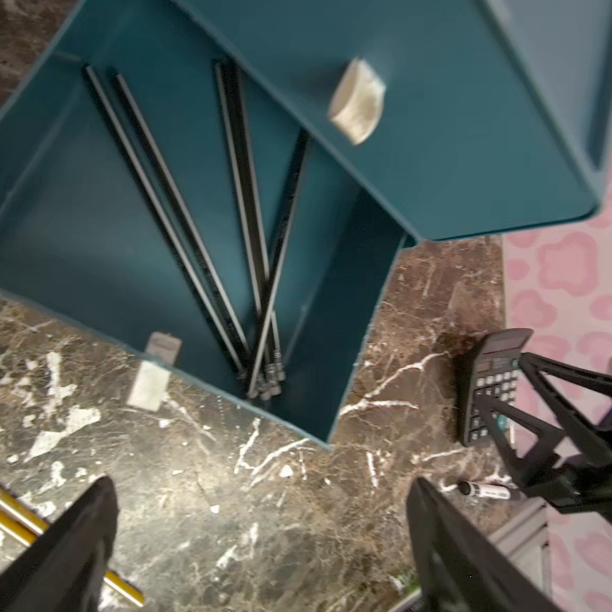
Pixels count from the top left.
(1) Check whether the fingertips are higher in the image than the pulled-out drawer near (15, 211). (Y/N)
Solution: N
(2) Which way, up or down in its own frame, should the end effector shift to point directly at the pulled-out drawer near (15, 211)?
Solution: up
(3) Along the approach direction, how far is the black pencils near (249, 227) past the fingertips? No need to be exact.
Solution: 16 cm
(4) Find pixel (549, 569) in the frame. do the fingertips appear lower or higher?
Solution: higher
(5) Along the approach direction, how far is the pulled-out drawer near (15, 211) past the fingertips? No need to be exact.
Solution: 11 cm
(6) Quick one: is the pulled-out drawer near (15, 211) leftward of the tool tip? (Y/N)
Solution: Y
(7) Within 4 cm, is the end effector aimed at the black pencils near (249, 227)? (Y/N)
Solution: Y
